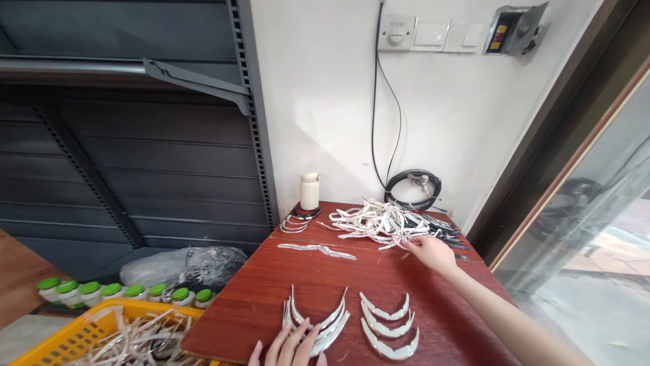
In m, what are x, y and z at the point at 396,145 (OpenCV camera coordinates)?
(0.240, -0.170, 0.631)

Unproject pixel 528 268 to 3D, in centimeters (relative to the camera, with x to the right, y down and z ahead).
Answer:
(72.9, 41.1, 61.5)

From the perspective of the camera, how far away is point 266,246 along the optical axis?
525 millimetres

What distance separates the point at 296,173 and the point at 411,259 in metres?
0.528

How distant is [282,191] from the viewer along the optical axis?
2.650ft

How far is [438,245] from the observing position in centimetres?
39.9

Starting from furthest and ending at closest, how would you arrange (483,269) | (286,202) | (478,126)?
(286,202) > (478,126) > (483,269)

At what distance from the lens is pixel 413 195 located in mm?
720

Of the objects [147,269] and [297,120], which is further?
[147,269]

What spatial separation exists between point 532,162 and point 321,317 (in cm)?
72.0

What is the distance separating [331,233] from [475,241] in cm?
56.4

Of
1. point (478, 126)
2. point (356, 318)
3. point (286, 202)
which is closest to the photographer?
point (356, 318)

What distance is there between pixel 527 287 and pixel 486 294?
1003mm

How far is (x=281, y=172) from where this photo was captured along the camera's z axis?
755 mm

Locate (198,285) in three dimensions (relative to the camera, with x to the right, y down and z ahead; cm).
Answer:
(-49.6, 54.0, 80.2)

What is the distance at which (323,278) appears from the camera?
419mm

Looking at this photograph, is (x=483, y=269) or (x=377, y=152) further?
(x=377, y=152)

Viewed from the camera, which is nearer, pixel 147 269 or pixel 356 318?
pixel 356 318

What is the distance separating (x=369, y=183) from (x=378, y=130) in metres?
0.254

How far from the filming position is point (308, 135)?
2.153ft

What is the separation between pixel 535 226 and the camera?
1.919ft

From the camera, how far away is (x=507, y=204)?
0.561m

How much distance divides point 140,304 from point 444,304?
32.46 inches
